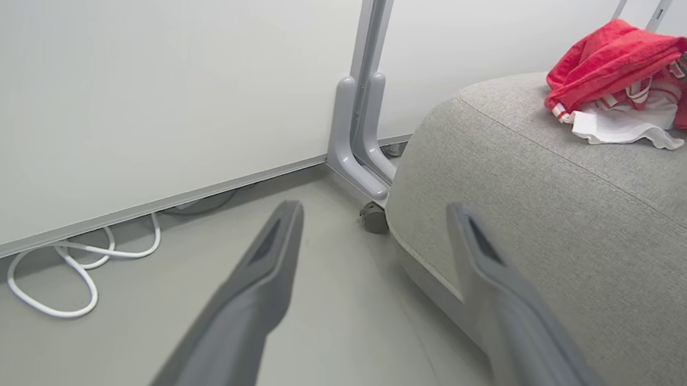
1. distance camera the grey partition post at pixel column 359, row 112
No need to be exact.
approx. 0.79 m
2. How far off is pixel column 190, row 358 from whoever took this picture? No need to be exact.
approx. 0.07 m
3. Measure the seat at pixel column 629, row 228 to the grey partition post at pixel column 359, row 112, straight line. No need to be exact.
approx. 0.56 m
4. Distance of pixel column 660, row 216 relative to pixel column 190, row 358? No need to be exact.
approx. 0.38 m
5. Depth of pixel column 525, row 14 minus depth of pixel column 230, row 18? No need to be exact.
approx. 0.41 m
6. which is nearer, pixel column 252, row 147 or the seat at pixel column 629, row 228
the seat at pixel column 629, row 228
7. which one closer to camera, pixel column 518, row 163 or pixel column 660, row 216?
pixel column 660, row 216
